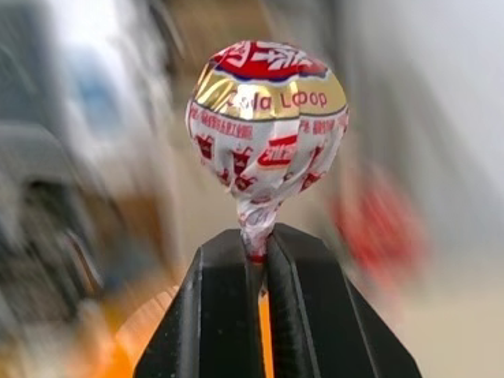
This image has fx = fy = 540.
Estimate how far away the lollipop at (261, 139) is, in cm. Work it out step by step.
Actual size ≈ 2.7 cm
Opposite edges: (195, 89), (316, 182)
Apparent size = √((316 − 195)² + (182 − 89)²) = 153 px
Depth = focal length × actual size / apparent size = 540 × 2.7 / 153 = 9.5 cm
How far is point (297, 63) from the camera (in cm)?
9.4
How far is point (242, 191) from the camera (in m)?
0.09
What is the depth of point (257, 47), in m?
0.10
